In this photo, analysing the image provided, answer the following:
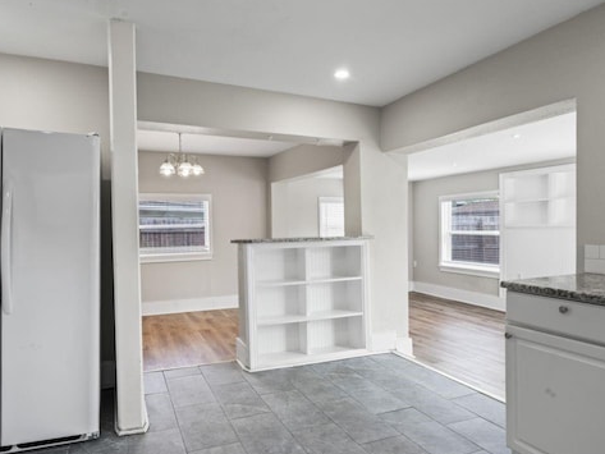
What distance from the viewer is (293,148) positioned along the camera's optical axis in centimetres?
617

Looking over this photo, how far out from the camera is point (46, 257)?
230cm

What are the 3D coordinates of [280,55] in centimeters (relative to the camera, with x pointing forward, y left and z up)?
(302, 16, 124)

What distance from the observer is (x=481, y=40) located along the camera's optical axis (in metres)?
2.81

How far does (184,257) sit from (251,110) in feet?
11.8

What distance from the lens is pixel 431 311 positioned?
6.97 meters

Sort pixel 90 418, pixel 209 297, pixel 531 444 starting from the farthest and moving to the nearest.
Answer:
pixel 209 297 → pixel 90 418 → pixel 531 444

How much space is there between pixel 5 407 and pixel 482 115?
3599 mm

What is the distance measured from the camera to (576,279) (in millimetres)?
2188

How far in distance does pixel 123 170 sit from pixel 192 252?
437 centimetres

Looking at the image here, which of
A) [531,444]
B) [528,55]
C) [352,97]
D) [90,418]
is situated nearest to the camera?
[531,444]

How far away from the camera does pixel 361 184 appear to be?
415 cm

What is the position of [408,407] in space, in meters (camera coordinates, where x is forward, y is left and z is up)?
(2.83, -0.72, -1.24)

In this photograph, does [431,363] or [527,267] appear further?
[527,267]

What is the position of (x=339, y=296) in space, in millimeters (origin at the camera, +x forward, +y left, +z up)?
(4185, -372, -701)

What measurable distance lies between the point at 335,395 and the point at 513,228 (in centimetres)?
521

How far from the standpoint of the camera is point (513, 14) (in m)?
2.48

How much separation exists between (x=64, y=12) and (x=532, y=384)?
3.19 meters

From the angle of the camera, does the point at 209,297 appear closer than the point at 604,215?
No

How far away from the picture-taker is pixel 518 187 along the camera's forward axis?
22.9 feet

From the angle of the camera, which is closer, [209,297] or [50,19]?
[50,19]

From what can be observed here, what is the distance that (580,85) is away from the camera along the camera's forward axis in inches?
97.9

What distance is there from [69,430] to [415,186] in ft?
26.8
